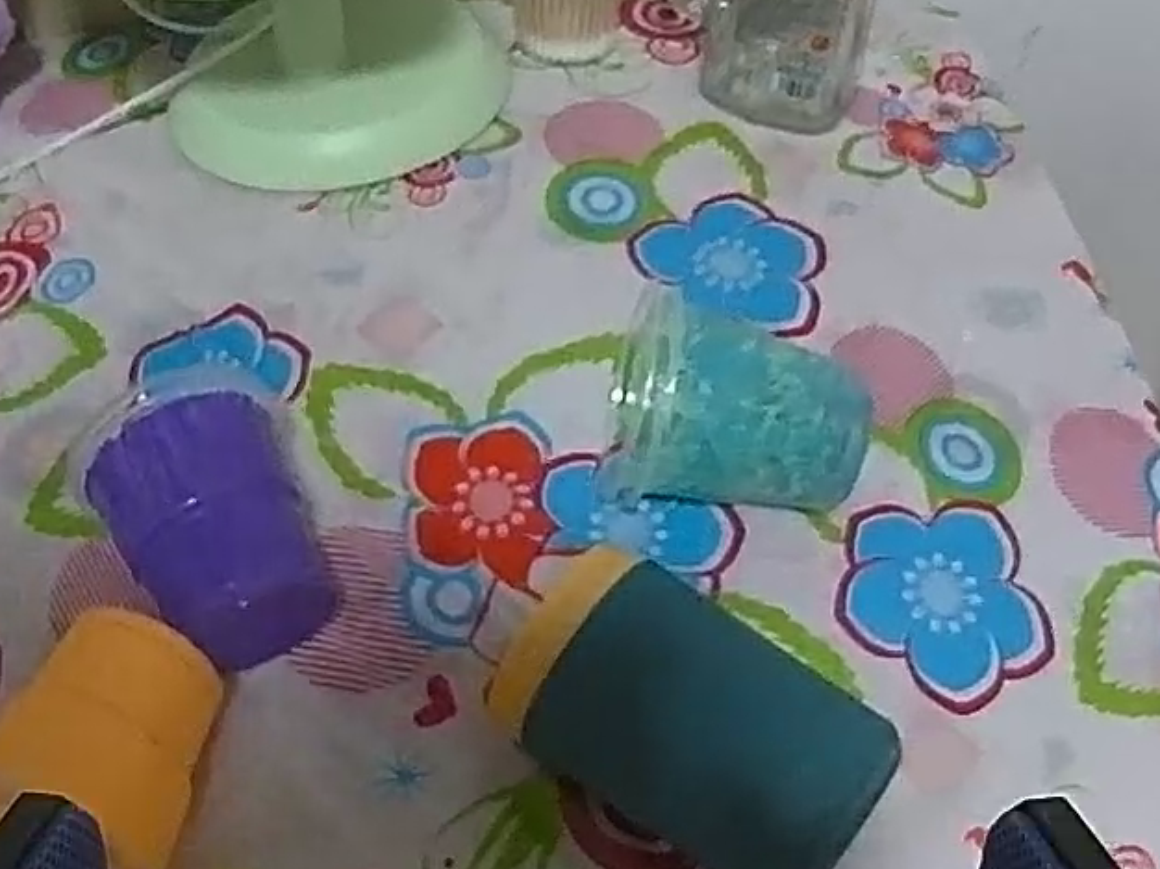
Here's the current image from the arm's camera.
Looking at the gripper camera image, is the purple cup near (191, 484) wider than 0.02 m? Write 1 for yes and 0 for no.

1

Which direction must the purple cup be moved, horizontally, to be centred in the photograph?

right

